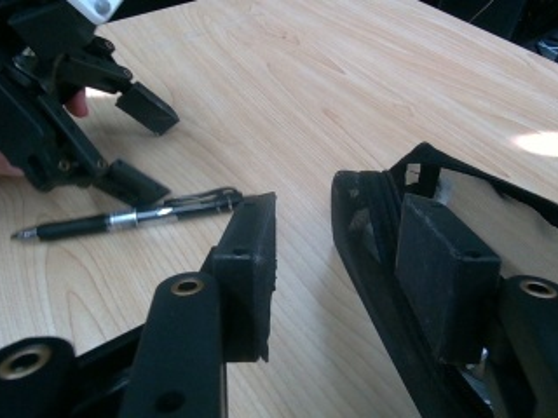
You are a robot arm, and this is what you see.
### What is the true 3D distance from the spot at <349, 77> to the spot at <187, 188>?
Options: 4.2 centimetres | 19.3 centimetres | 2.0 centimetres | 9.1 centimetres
19.3 centimetres

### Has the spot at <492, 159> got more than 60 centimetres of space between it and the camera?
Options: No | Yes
No

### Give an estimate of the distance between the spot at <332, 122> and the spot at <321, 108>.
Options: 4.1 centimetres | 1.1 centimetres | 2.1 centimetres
2.1 centimetres

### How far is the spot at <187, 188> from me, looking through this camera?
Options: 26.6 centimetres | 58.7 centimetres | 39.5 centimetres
26.6 centimetres

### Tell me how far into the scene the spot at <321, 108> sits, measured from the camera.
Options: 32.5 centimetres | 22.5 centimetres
32.5 centimetres

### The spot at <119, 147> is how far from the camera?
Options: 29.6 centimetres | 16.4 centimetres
29.6 centimetres

